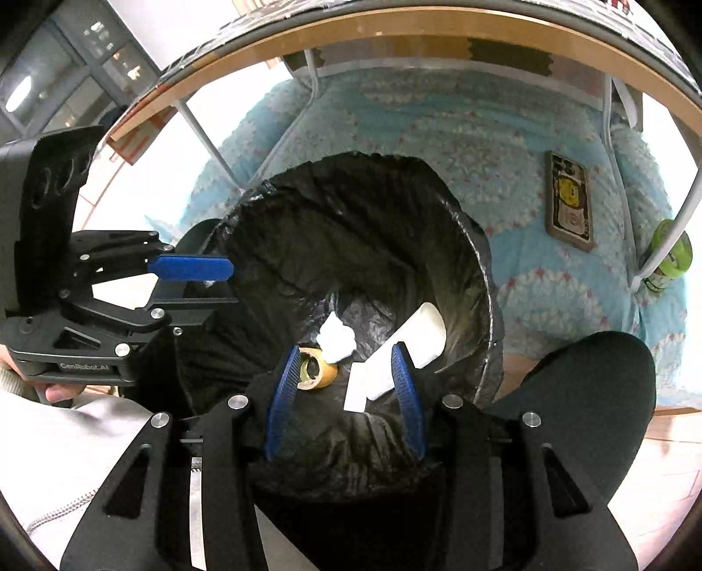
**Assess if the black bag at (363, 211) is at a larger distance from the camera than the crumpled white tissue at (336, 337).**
Nope.

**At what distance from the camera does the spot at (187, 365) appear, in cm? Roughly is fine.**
About 18 centimetres.

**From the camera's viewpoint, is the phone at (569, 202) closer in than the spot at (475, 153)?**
Yep.

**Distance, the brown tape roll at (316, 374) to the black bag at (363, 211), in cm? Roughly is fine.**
About 18 centimetres.

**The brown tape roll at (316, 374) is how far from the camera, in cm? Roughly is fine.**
About 29 centimetres.

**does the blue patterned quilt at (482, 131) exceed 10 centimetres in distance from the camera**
Yep.

